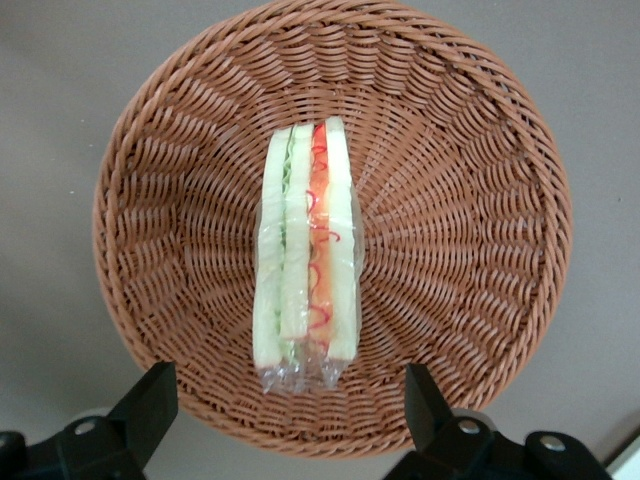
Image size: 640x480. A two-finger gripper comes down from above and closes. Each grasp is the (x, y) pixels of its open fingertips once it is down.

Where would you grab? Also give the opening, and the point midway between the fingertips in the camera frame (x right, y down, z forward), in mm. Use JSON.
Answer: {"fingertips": [[235, 302], [380, 293]], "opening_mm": 73, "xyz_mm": [-8, 27, 196]}

